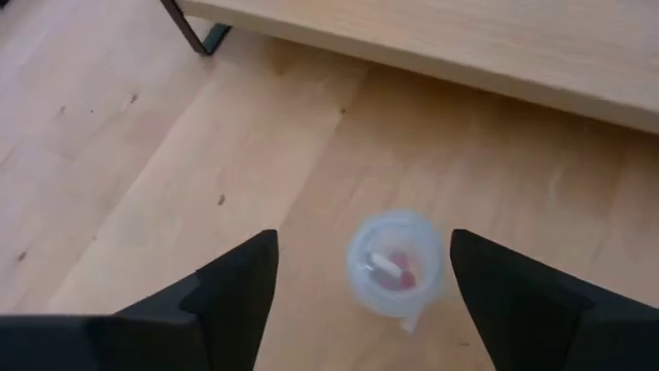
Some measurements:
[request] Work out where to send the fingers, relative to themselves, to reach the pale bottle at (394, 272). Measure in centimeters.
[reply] 2.0 centimeters right, 3.7 centimeters down and 3.9 centimeters forward from the fingertips.
